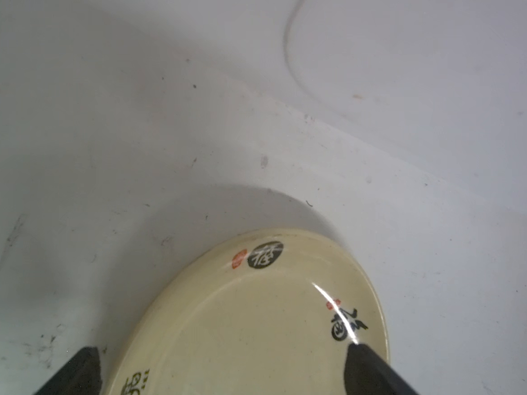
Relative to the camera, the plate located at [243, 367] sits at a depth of 0.142 m.
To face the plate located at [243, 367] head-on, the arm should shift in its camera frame down.
